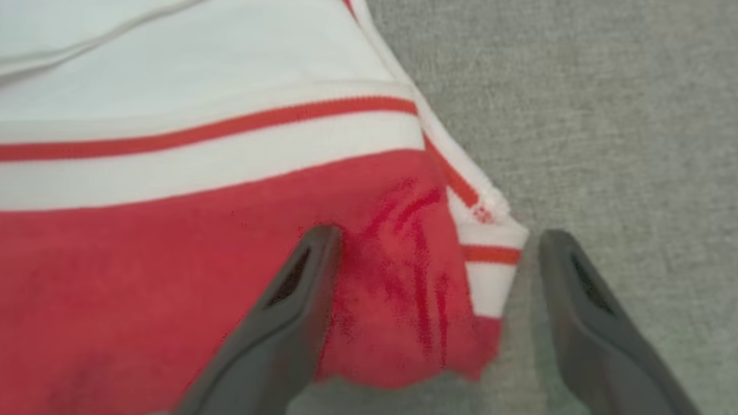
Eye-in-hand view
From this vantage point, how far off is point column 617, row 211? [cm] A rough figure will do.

10 cm

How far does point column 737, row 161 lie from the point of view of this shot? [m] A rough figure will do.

0.10 m

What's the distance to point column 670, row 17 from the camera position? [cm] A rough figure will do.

12 cm

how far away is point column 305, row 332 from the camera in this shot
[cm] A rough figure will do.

8 cm

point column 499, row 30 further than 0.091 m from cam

Yes

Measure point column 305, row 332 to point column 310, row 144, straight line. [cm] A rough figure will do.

4 cm

